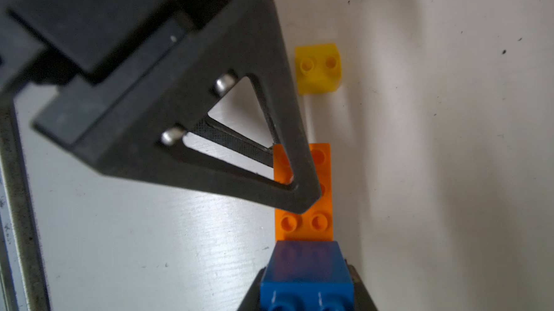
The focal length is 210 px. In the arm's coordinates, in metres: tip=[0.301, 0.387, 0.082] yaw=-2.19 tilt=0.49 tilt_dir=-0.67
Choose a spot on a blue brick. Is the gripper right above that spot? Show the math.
Blue brick: at (305, 279)
Going straight down, the gripper lands at: (300, 282)
Error right in the picture ≈ 0.002 m
Error up in the picture ≈ 0.011 m
Picture right, in the arm's axes = (cos(yaw), sin(yaw)) = (cos(-2.19), sin(-2.19)) = (-0.580, -0.814)
Picture up, in the arm's axes = (-sin(yaw), cos(yaw)) = (0.814, -0.580)
Move = error right × picture right + error up × picture up = 0.002 × (-0.580, -0.814) + 0.011 × (0.814, -0.580) = (0.008, -0.008) m
Goal = tip + move = (0.301, 0.387) + (0.008, -0.008) = (0.309, 0.379) m
Length of the move = √(0.008² + (-0.008)²) = 0.011 m
Lined up (within 0.02 m)? 0.011 < 0.02, so yes
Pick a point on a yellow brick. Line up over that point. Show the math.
Yellow brick: at (319, 69)
Going straight down, the gripper lands at: (300, 282)
Error right in the picture ≈ 0.015 m
Error up in the picture ≈ 0.114 m
Picture right, in the arm's axes = (cos(yaw), sin(yaw)) = (cos(-2.19), sin(-2.19)) = (-0.580, -0.814)
Picture up, in the arm's axes = (-sin(yaw), cos(yaw)) = (0.814, -0.580)
Move = error right × picture right + error up × picture up = 0.015 × (-0.580, -0.814) + 0.114 × (0.814, -0.580) = (0.084, -0.078) m
Goal = tip + move = (0.301, 0.387) + (0.084, -0.078) = (0.385, 0.309) m
Length of the move = √(0.084² + (-0.078)²) = 0.115 m
Lined up before moving (within 0.02 m)? 0.115 ≥ 0.02, so no
